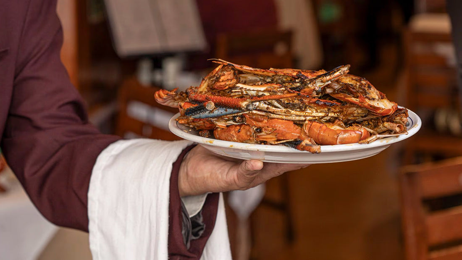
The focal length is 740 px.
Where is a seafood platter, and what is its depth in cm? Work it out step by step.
Location: (288, 114)
Edge pixels: (155, 98), (419, 124)
Apparent span = sqrt((419 - 155)^2 + (124 - 98)^2) = 265 px
True span: about 32.7 cm
Depth = focal length * true span / apparent span = 740 * 32.7 / 265 = 91.3 cm
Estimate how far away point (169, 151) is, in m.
1.040
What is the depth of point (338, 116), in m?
0.915
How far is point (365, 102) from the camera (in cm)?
88.9
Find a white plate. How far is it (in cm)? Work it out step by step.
Location: (294, 153)
Edge pixels: (169, 128), (414, 133)
Apparent span = sqrt((414 - 169)^2 + (133 - 128)^2) = 245 px
True span: about 28.8 cm
Depth = focal length * true span / apparent span = 740 * 28.8 / 245 = 87.0 cm
